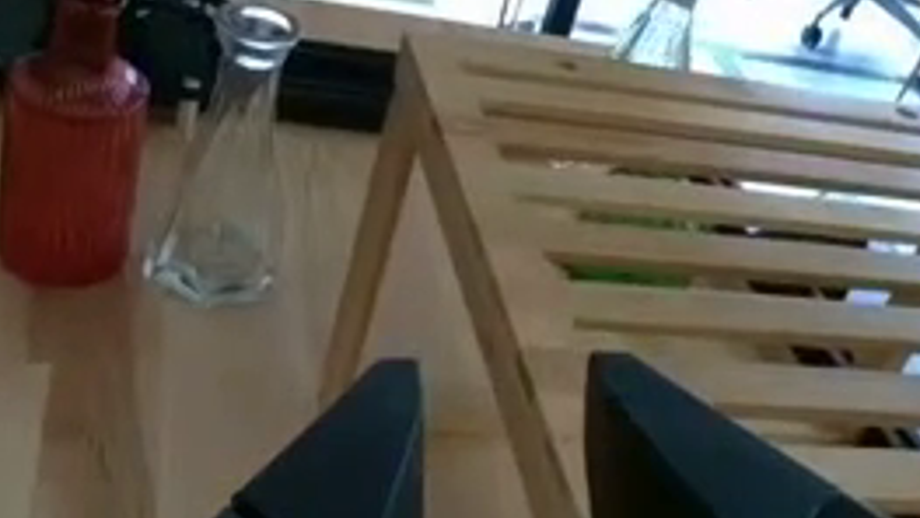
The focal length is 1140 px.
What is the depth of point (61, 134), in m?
0.463
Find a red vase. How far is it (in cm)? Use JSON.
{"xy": [78, 92], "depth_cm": 46.2}
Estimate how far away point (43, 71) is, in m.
0.465
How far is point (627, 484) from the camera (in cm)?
8.7
